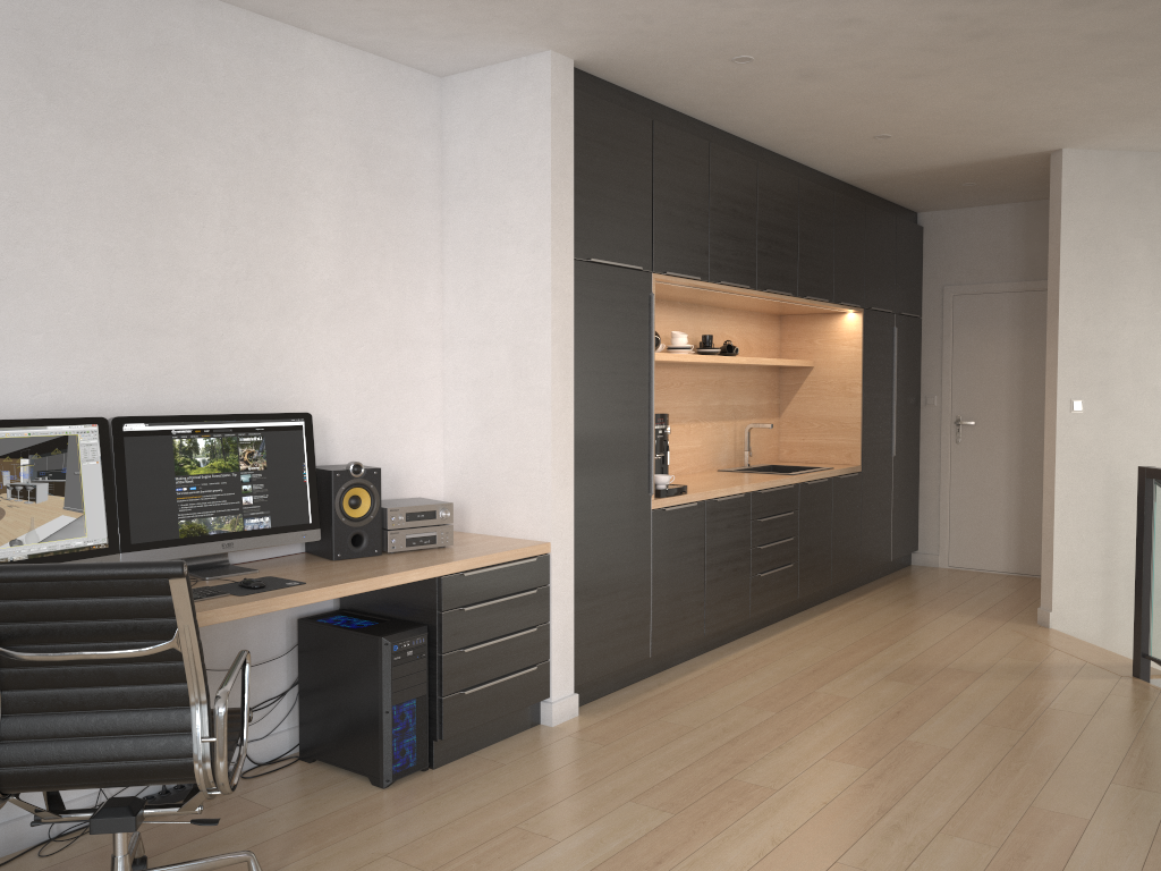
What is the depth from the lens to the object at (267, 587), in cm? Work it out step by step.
Opposite edges: (219, 592), (295, 580)
Real size across the line of sight ≈ 24.3 cm
Size in the image = √((295 − 219)² + (592 − 580)²) = 77 px
Focal length ≈ 1010 px
Distance = focal length × real size / size in the image = 1010 × 24.3 / 77 = 318.7 cm
